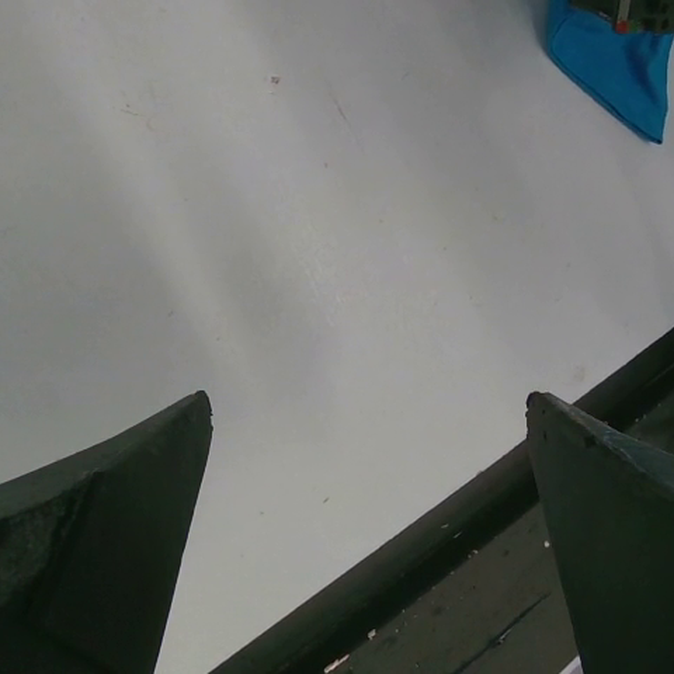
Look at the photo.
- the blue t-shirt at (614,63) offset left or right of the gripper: right 16.0cm
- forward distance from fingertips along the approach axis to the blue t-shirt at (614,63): 28.1cm
